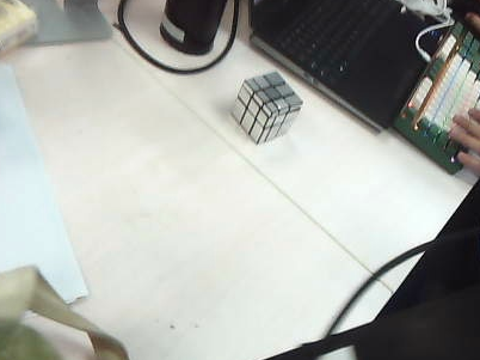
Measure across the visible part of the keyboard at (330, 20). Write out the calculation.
Real size ≈ 10.8 cm
Edges: (314, 4), (360, 49)
Size in pixels = √((360 − 314)² + (49 − 4)²) = 64 px
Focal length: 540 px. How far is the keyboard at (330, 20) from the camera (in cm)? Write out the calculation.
Distance from the camera = focal length × real size / size in pixels = 540 × 10.8 / 64 = 91.1 cm
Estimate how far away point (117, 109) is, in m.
0.638
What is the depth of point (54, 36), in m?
0.654
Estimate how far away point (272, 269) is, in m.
0.606
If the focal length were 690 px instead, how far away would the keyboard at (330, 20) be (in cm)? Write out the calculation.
Distance from the camera = focal length × real size / size in pixels = 690 × 10.8 / 64 = 116.4 cm
